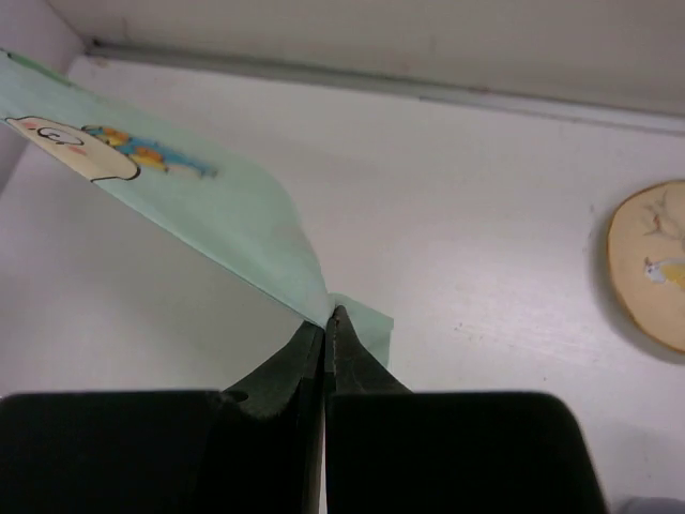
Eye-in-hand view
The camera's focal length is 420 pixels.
the surface at [535, 17] depth from viewpoint ... 45.5 centimetres
the surface at [273, 24] distance from viewpoint ... 56.6 centimetres
Euclidean the surface at [452, 245]–the surface at [64, 276] ... 53.2 centimetres
distance from camera to the surface at [532, 99] ... 56.3 centimetres
distance the surface at [511, 121] to the surface at [240, 320] ... 43.7 centimetres
camera-to-surface at [452, 245] distance ... 51.5 centimetres
camera range to the surface at [240, 320] ... 52.5 centimetres
sensor-to-surface at [64, 276] distance ... 59.0 centimetres
